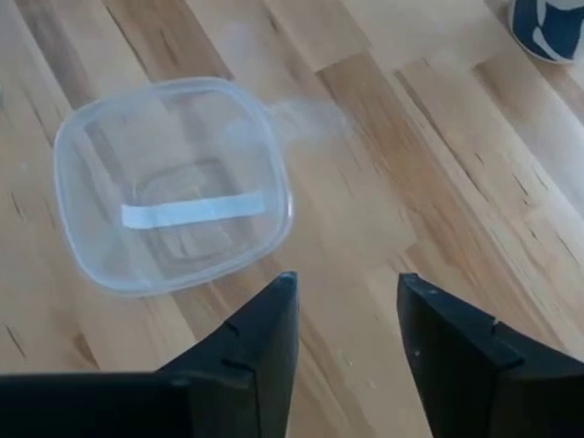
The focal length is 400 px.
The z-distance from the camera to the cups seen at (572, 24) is 8.6 inches.
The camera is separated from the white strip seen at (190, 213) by 8.4 inches.
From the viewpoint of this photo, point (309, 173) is 8.8 inches away.
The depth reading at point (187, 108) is 9.0 inches.
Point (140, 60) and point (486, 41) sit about 8.7 inches from each other.
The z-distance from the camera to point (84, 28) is 9.4 inches.
